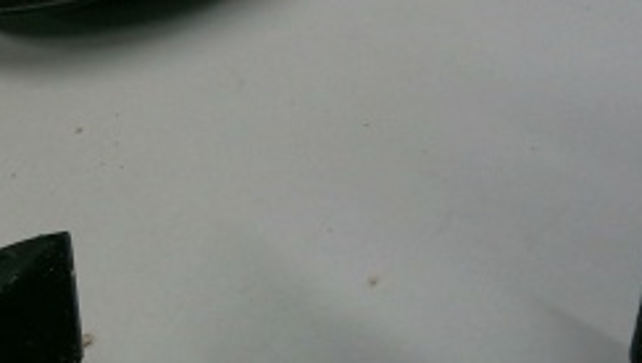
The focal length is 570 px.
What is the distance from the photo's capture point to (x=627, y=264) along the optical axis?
11.9 cm

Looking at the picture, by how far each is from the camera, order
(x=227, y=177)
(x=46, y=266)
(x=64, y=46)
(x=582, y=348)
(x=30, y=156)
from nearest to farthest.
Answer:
1. (x=46, y=266)
2. (x=582, y=348)
3. (x=227, y=177)
4. (x=30, y=156)
5. (x=64, y=46)

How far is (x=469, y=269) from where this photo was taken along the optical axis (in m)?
0.124

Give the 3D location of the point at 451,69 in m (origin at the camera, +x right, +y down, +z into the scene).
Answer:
(0.036, -0.031, 0.161)

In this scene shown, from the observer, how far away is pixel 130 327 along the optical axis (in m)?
0.131

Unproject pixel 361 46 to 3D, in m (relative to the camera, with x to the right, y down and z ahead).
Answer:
(0.012, -0.041, 0.174)

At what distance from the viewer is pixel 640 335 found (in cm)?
8.7

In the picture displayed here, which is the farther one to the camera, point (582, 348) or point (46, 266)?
point (582, 348)

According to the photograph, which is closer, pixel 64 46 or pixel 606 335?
pixel 606 335

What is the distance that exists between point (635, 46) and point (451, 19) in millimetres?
50

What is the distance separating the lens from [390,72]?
165 mm

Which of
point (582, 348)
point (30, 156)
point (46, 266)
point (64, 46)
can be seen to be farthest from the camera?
point (64, 46)

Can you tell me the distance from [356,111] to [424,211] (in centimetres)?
3.8

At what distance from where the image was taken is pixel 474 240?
5.06 inches

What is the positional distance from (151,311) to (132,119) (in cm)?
6.7

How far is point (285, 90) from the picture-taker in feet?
0.554

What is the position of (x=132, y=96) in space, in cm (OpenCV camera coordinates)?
(-6.0, -2.7, 18.1)

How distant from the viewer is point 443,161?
14.3 cm

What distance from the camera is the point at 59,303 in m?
0.081

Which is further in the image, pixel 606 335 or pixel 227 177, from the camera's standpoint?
pixel 227 177

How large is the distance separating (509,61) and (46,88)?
14.9 cm

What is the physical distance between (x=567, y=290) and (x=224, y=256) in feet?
0.251

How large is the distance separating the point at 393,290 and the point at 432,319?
0.011 meters
